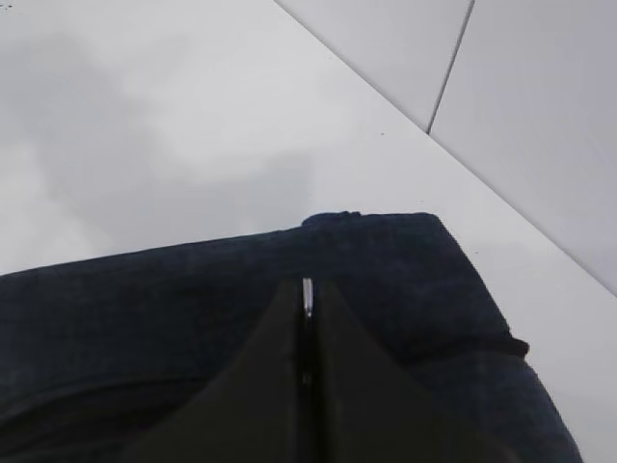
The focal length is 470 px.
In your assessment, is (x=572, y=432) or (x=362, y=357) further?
(x=572, y=432)

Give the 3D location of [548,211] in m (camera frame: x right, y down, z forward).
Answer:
(0.186, -0.002, 0.374)

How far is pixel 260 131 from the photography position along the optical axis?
46.8cm

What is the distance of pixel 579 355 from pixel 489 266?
85 millimetres

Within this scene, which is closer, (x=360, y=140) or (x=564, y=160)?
(x=564, y=160)

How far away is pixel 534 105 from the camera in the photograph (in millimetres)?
340

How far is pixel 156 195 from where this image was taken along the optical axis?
41.6 cm

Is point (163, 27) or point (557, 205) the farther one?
point (163, 27)

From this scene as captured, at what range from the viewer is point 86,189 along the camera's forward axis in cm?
41.8

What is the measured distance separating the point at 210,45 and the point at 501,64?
0.341 m

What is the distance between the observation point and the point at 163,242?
1.263 ft

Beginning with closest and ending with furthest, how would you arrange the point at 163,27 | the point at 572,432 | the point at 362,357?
1. the point at 362,357
2. the point at 572,432
3. the point at 163,27

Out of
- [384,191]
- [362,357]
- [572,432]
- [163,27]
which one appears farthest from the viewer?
[163,27]

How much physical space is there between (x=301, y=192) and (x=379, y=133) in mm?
108

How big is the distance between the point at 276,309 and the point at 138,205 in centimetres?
33.8

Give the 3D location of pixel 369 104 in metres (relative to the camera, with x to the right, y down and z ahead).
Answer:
(0.061, -0.114, 0.492)

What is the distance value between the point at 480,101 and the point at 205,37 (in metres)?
0.342

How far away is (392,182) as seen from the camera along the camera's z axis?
43.0cm

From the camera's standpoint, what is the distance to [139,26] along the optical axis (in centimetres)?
57.4

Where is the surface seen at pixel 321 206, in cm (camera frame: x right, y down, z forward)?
(0.9, -0.6, 41.2)

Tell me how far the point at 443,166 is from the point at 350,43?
0.508 ft

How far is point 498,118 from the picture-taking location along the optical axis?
36.9cm

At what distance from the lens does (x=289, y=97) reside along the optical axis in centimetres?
50.0
